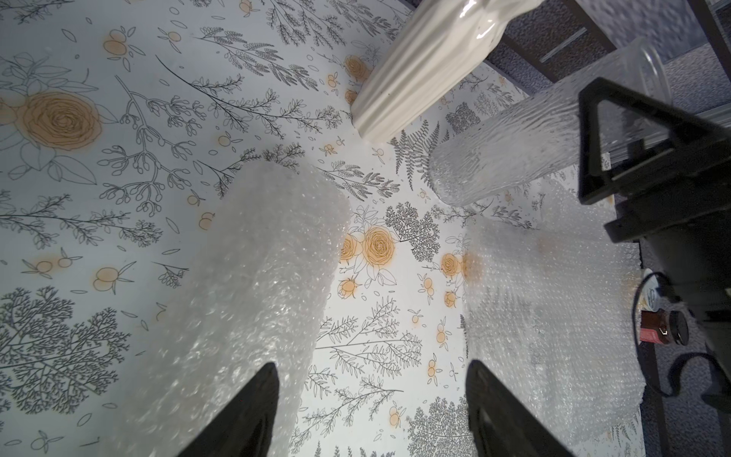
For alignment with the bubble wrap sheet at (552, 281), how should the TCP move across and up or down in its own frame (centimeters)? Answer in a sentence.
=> To center the bubble wrap sheet at (552, 281) on the tool axis, the gripper moves 30 centimetres to the right and 17 centimetres down.
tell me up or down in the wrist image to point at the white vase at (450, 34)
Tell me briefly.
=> Up, in its own frame.
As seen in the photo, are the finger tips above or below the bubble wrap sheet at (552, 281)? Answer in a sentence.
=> In the photo, the finger tips are below the bubble wrap sheet at (552, 281).
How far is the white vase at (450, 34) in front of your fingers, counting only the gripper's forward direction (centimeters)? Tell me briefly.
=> 14 centimetres from the fingertips.
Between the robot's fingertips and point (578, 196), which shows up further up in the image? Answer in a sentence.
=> Point (578, 196) is further up in the image.
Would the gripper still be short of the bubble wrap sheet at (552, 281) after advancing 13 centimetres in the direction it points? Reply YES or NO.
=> YES
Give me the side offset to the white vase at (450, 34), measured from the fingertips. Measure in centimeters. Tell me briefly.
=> Probably 5 centimetres to the right.
